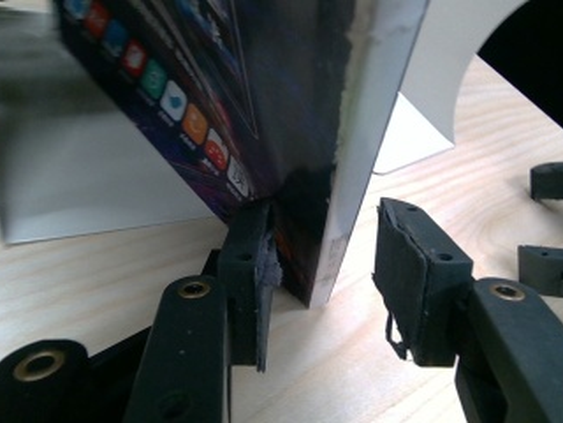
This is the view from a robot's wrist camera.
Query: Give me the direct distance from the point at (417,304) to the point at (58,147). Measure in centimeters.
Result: 14.1 centimeters
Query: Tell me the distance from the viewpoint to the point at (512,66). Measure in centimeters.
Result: 99.5 centimeters
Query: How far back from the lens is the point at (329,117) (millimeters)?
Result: 76 millimeters
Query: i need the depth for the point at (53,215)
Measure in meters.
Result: 0.131 meters
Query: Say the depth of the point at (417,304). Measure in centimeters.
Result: 7.6 centimeters
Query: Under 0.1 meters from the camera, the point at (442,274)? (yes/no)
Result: yes
